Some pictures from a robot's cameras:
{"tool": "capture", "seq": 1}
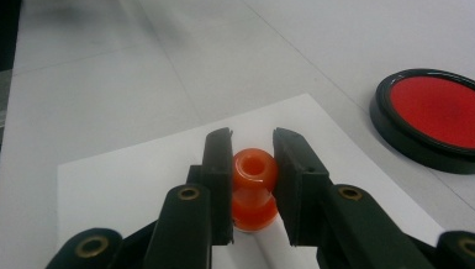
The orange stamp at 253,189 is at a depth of 8.5 cm.
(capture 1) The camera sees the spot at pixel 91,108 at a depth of 16.3 cm.
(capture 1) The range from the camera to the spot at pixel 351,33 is 22.1 cm.
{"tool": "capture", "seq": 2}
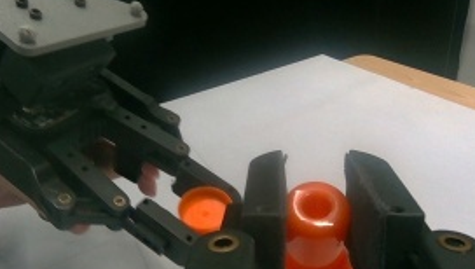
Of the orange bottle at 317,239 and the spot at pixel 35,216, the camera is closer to the orange bottle at 317,239.
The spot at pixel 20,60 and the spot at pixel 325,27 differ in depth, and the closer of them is the spot at pixel 20,60.
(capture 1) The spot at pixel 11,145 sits 14.4 cm from the camera.
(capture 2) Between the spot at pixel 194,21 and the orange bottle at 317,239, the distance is 77.4 cm.
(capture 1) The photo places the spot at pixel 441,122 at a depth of 14.1 cm.
